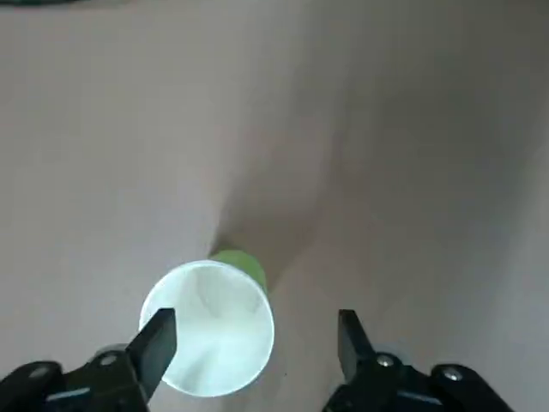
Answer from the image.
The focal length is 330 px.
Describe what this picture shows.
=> A robot gripper's two black fingers are near a round white and green object that looks like a cup, on a pale surface.
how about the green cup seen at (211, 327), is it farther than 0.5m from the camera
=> Nope
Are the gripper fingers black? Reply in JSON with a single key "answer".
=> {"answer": "yes"}
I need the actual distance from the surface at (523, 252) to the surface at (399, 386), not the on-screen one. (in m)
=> About 0.228m
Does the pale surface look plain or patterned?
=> The surface looks plain, with only soft shadows across it.
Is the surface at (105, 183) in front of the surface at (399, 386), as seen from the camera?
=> Nope
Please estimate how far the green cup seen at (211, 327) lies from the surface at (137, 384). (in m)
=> About 0.144m
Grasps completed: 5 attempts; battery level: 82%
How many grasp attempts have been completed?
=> 5 grasp attempts have been completed.
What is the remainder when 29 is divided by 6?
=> The remainder is 5.
